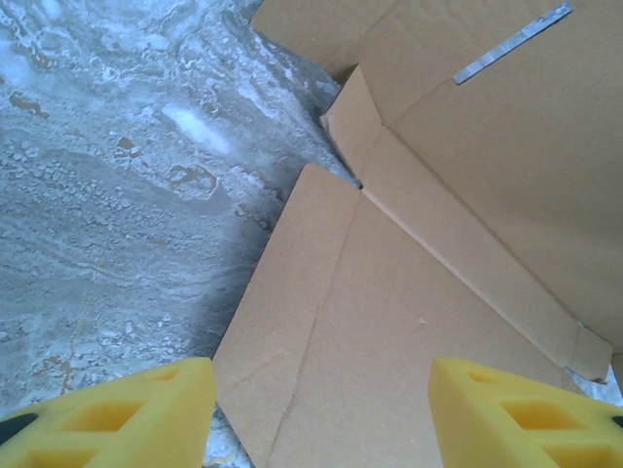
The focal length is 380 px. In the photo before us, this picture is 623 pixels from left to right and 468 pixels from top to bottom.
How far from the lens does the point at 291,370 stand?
0.574 feet

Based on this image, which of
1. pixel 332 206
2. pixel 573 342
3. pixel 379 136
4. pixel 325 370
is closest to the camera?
pixel 325 370

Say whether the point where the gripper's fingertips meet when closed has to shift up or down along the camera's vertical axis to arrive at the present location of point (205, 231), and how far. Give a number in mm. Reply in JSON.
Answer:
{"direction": "up", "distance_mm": 36}

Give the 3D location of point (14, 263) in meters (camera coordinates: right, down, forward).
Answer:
(-0.098, 0.009, 0.122)

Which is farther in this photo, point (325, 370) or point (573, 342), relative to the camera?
point (573, 342)

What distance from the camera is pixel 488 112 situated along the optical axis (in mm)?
222

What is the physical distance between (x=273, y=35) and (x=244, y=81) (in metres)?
0.041

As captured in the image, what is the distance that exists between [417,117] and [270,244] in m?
0.131

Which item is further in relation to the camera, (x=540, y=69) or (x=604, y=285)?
(x=604, y=285)

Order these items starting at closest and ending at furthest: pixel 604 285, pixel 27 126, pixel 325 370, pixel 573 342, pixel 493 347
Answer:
pixel 27 126
pixel 325 370
pixel 493 347
pixel 604 285
pixel 573 342

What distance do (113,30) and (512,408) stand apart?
7.65 inches

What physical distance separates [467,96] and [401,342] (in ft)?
0.485

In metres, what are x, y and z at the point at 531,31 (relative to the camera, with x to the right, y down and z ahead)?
(0.103, -0.097, 0.180)

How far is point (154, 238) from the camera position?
0.152 metres

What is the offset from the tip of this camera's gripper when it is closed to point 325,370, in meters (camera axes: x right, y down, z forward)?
(0.003, 0.032, 0.094)

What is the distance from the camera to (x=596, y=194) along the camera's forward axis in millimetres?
244

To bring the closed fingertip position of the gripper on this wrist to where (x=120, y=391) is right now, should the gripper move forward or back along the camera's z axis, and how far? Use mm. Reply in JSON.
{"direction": "back", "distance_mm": 21}

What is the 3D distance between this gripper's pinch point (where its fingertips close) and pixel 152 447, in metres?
0.042

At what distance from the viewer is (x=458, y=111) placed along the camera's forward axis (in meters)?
0.228

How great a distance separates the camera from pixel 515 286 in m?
0.322

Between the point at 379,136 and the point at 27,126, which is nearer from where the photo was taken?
the point at 27,126

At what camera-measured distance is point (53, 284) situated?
0.418ft

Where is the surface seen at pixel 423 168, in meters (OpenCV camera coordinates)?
(0.077, -0.047, 0.273)

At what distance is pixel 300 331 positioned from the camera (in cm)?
18.3

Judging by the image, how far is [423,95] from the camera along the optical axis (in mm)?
227

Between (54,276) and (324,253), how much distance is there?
0.395 feet

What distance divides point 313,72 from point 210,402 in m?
0.201
